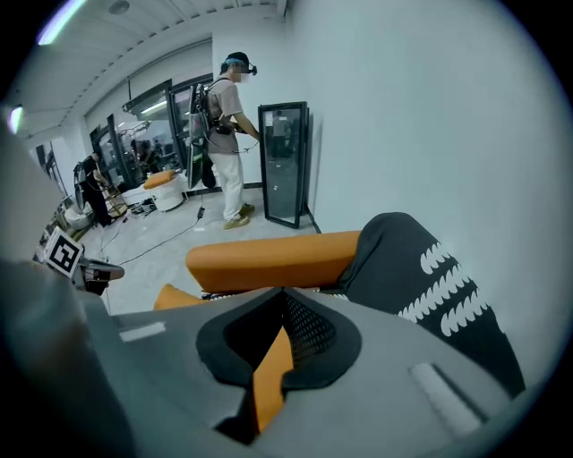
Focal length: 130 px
[request] From where this photo was taken, how far away is the surface at [314, 122]? Roughly is fine. Use a full sentence.
[reply] The camera is separated from the surface at [314, 122] by 89 centimeters.
[request] Could you estimate how far the surface at [369, 192] is from the camera? Roughly is fine. Use a full sentence.
[reply] The surface at [369, 192] has a depth from the camera of 47 centimeters.
[request] whether the surface at [323, 276] is farther from the viewer than the surface at [284, 144]
[reply] No
[request] The surface at [248, 248] closer than the surface at [309, 163]?
[reply] Yes
[request] Camera-to-surface at [343, 276] range? Roughly is fine. Use a full sentence.
[reply] In camera coordinates, the surface at [343, 276] has a depth of 41 centimeters.
[request] I'd like to know the distance between the surface at [369, 192] and the surface at [284, 144]. Roughly is fine. Use a full sentence.
[reply] From the surface at [369, 192] to the surface at [284, 144] it is 73 centimeters.
[request] Judging from the image, how far is the surface at [248, 248] from the surface at [343, 276]? Roughly is fine. Use a full sentence.
[reply] The actual distance between the surface at [248, 248] and the surface at [343, 276] is close to 32 centimeters.
